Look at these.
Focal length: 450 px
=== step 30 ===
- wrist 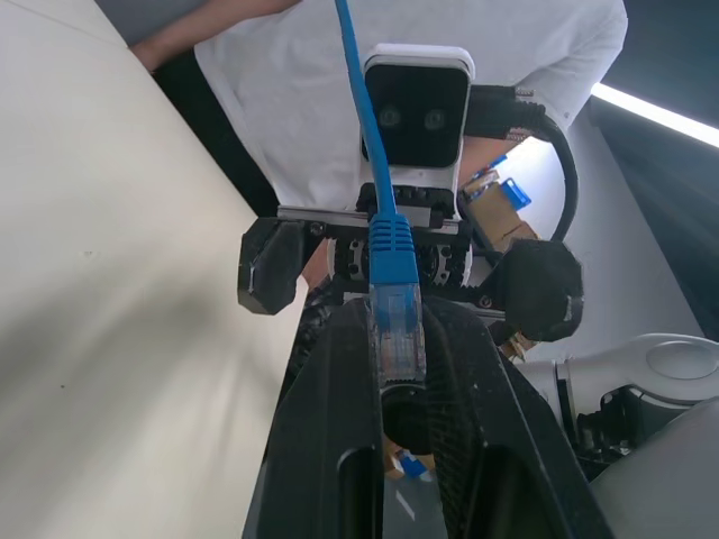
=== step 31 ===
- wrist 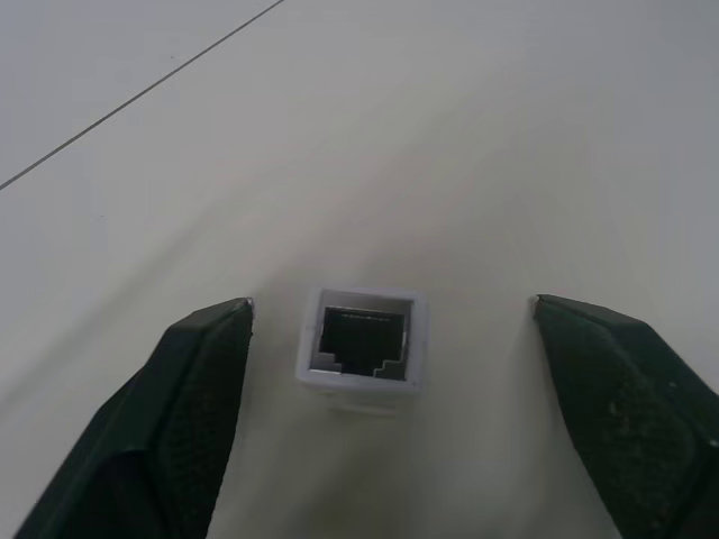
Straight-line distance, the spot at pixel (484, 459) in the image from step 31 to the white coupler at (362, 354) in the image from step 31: 3.6 centimetres.
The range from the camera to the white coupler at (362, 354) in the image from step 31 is 8.9 centimetres.
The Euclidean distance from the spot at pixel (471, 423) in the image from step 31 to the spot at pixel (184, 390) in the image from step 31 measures 6.3 centimetres.
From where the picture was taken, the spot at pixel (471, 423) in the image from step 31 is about 9.8 centimetres away.
